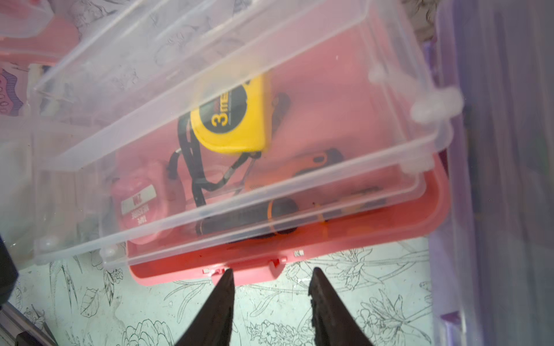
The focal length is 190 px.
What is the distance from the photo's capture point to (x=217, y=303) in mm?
72

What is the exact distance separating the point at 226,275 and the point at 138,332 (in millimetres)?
305

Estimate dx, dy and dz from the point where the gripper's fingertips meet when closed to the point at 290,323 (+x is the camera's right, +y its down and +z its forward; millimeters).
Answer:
(18, 98, 106)

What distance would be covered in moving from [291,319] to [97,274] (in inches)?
12.95

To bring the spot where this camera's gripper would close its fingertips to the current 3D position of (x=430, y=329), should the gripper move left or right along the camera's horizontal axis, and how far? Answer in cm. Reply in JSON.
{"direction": "right", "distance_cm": 13.0}

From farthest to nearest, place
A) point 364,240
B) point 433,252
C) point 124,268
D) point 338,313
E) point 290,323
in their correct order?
point 124,268
point 290,323
point 433,252
point 364,240
point 338,313

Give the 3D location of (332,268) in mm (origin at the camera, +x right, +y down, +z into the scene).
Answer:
(59, 90, 191)

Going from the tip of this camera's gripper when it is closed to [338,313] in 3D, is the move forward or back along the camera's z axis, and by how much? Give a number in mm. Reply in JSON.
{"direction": "back", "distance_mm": 28}

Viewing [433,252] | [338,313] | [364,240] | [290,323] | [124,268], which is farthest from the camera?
[124,268]

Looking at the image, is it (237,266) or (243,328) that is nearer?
(237,266)

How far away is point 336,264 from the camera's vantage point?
0.19 metres

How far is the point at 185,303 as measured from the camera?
25.0 centimetres

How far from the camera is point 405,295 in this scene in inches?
6.64

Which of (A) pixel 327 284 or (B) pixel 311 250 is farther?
(B) pixel 311 250

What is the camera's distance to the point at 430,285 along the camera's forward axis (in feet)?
0.54

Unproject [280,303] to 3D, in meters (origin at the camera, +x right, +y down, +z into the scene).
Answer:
(0.009, 0.132, 0.207)

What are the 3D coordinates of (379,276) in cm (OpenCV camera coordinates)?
(9.8, 9.0, 17.7)

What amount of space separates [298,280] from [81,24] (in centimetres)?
59.8

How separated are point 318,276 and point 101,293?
1.292 feet

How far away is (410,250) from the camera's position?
0.558ft

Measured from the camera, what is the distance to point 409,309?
0.17 m

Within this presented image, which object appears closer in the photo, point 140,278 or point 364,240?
point 364,240

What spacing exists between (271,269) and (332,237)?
47 mm

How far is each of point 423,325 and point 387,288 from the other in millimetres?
34

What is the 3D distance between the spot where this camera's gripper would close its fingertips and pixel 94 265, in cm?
38.4

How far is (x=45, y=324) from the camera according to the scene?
361mm

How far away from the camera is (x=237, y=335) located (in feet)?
0.73
